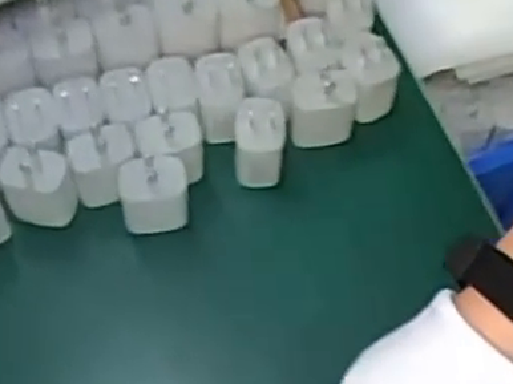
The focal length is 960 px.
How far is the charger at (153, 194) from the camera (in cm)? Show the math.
Opposite edges: (153, 156), (153, 234)
Actual size ≈ 4.9 cm
Apparent size = 234 − 156 = 78 px
Depth = focal length × actual size ÷ apparent size = 960 × 4.9 ÷ 78 = 60.3 cm
